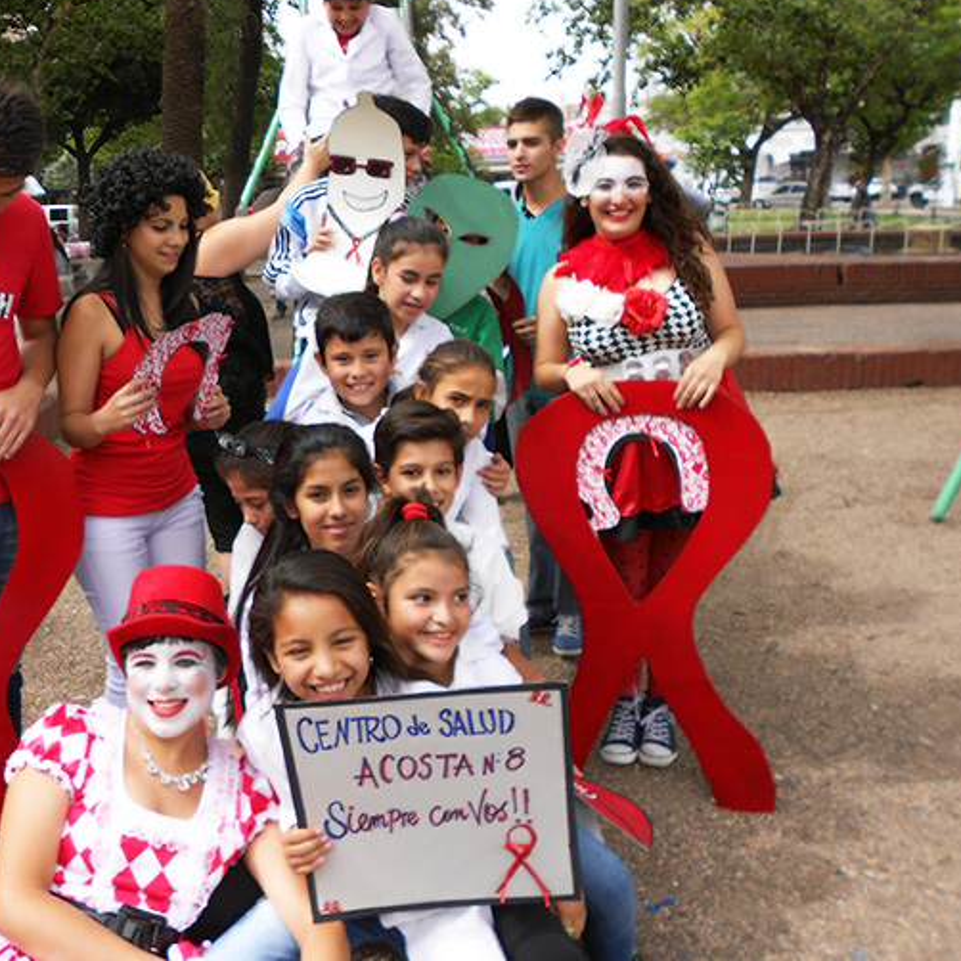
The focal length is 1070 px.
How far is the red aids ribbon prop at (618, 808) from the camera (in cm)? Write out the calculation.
Edges: (574, 779), (652, 834)
Physical size ~ 20.2 cm
Size in pixels = sqrt((652 - 574)**2 + (834 - 779)**2) = 95 px
Depth = focal length * physical size / size in pixels = 1070 * 20.2 / 95 = 227.5 cm
